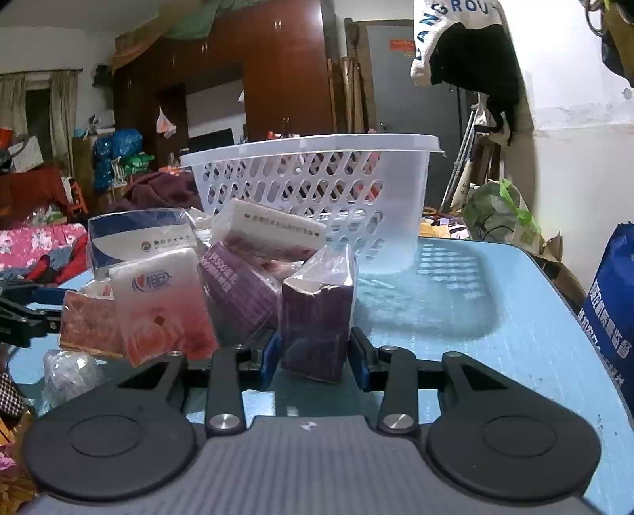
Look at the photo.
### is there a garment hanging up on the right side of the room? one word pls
Yes

### If I'm looking through this camera, how far away is pixel column 138, row 109? Measure in mm.
2582 mm

### how far the white basket seen at column 317, row 186 from the purple tissue pack seen at column 317, row 317
Measure in mm.
172 mm

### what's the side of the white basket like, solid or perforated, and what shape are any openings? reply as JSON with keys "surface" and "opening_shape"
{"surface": "perforated", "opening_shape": "oval"}

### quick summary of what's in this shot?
A gripper reaches toward a pile of small wrapped packs in front of a white plastic basket on a light blue table, in a cluttered room with a brown wooden cabinet at the back.

### Please identify which of the white basket seen at column 317, row 186 and the purple tissue pack seen at column 317, row 317 is nearest the camera.
the purple tissue pack

